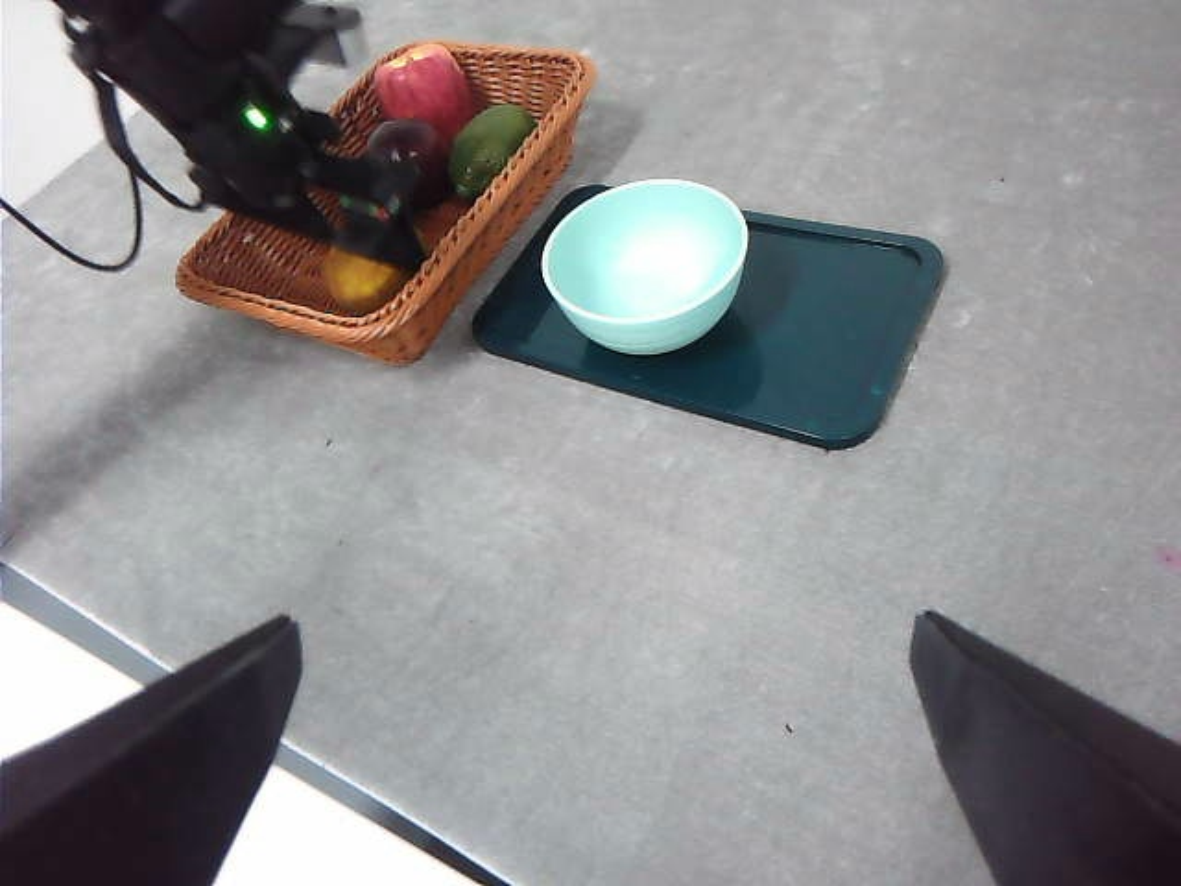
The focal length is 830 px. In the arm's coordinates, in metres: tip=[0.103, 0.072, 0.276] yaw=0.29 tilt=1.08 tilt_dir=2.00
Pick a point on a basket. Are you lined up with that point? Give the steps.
Basket: at (397, 311)
Going straight down, the gripper lands: below the image
Error right in the image ≈ -0.171 m
Error up in the image ≈ 0.311 m
Image right, in the arm's axes = (cos(yaw), sin(yaw)) = (cos(0.29), sin(0.29)) = (0.958, 0.286)
Image up, in the arm's axes = (-sin(yaw), cos(yaw)) = (-0.286, 0.958)
Move = error right * image right + error up * image up = -0.171 * (0.958, 0.286) + 0.311 * (-0.286, 0.958) = (-0.253, 0.249) m
Goal = tip + move = (0.103, 0.072) + (-0.253, 0.249) = (-0.150, 0.321) m
Distance to move = sqrt((-0.253)^2 + 0.249^2) = 0.355 m
Lined up (within 0.02 m)? 0.355 >= 0.02, so no
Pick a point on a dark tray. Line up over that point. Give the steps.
Dark tray: at (831, 333)
Going straight down, the gripper lands: below the image
Error right in the image ≈ 0.072 m
Error up in the image ≈ 0.303 m
Image right, in the arm's axes = (cos(yaw), sin(yaw)) = (cos(0.29), sin(0.29)) = (0.958, 0.286)
Image up, in the arm's axes = (-sin(yaw), cos(yaw)) = (-0.286, 0.958)
Move = error right * image right + error up * image up = 0.072 * (0.958, 0.286) + 0.303 * (-0.286, 0.958) = (-0.018, 0.311) m
Goal = tip + move = (0.103, 0.072) + (-0.018, 0.311) = (0.085, 0.383) m
Distance to move = sqrt((-0.018)^2 + 0.311^2) = 0.312 m
Lined up already (within 0.02 m)? 0.312 >= 0.02, so no
